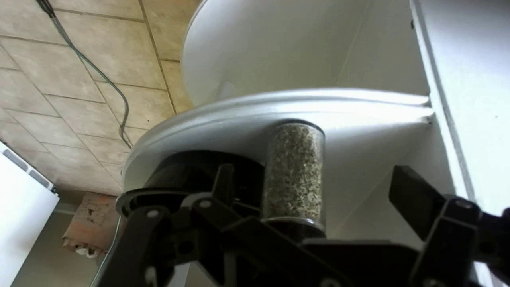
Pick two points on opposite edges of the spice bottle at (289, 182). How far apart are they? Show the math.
Physical size ~ 3.9 cm
Endpoints: (263, 182), (322, 182)
Size in the image = 322 - 263 = 59 px
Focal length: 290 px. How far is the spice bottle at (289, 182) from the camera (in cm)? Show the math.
Distance from the camera = focal length * physical size / size in the image = 290 * 3.9 / 59 = 19.2 cm
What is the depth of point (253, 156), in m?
0.263
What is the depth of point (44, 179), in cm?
224.3
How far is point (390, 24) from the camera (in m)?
0.304
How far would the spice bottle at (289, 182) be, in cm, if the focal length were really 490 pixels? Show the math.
Distance from the camera = focal length * physical size / size in the image = 490 * 3.9 / 59 = 32.4 cm
